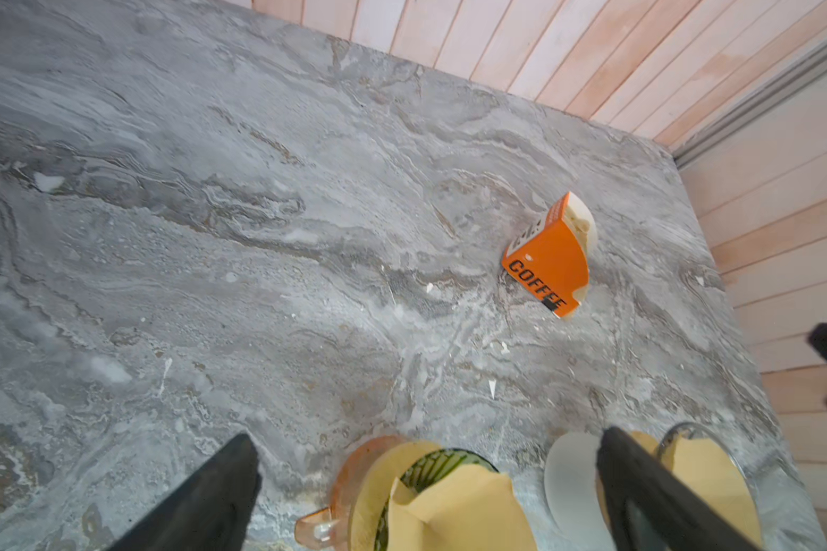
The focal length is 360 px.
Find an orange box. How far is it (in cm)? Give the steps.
Location: (545, 257)
Opposite edges: (529, 290), (594, 225)
Size in pixels = sqrt((594 - 529)^2 + (290 - 225)^2) = 92 px
True size: about 11.5 cm
Depth = focal length * true size / size in pixels = 360 * 11.5 / 92 = 45.0 cm
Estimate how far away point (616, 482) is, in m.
0.085
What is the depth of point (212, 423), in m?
0.310
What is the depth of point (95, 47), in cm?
40.4
